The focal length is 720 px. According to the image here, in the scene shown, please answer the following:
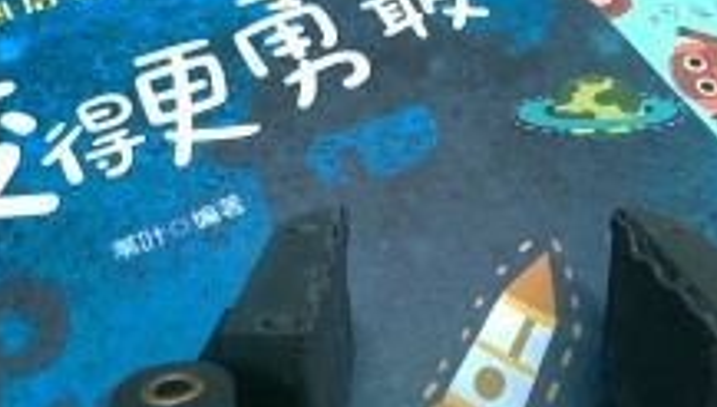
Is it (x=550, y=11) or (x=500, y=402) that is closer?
(x=500, y=402)

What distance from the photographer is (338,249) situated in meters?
0.089

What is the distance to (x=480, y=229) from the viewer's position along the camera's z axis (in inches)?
4.68

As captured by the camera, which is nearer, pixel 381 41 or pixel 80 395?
pixel 80 395

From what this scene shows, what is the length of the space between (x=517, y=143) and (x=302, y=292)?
0.219 ft

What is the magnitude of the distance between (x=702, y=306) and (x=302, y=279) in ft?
0.134

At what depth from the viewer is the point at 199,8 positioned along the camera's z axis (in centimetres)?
15.4

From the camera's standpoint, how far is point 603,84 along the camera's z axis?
0.135 metres

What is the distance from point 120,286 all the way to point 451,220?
0.055 m

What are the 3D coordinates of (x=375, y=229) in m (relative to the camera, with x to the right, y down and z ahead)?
(0.003, 0.004, 0.120)

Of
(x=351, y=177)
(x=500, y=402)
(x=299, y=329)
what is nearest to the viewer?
(x=299, y=329)

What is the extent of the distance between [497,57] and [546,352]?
0.201 feet

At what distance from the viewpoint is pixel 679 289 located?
2.82 inches

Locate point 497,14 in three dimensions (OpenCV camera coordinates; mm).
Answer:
(29, -39, 147)

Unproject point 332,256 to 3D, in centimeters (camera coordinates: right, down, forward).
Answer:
(-0.3, 0.6, 8.4)

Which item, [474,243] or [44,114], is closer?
[474,243]

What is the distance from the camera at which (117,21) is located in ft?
0.501

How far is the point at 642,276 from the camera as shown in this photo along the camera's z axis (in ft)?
0.260

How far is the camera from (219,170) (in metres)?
0.130

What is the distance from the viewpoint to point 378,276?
0.116 m

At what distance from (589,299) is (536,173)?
25 millimetres

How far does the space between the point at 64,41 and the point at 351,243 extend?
77mm

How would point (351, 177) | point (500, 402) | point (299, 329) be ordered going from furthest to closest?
point (351, 177), point (500, 402), point (299, 329)
